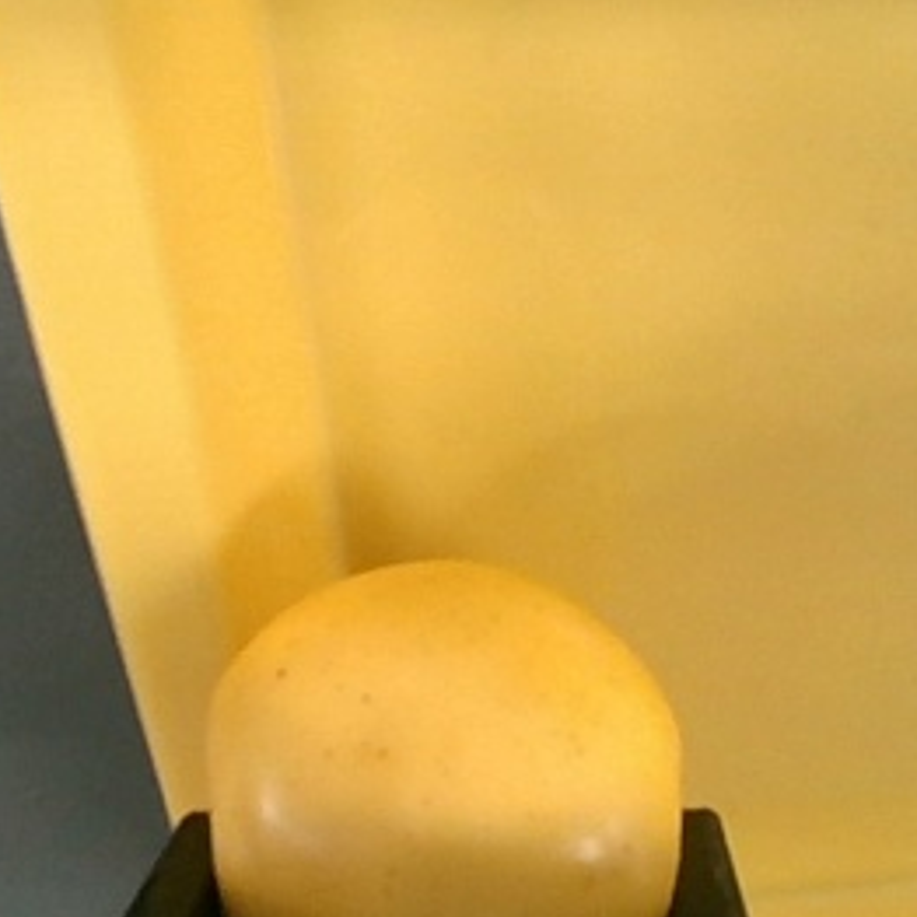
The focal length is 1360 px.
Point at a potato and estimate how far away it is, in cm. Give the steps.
Position in the image: (446, 771)
Endpoints: (222, 889), (670, 889)
Apparent size = 670 - 222 = 448 px
Actual size ~ 4.5 cm
Depth = focal length * actual size / apparent size = 1360 * 4.5 / 448 = 13.7 cm
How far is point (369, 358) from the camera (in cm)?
16.7
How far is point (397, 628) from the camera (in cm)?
13.5
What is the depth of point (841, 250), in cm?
16.5
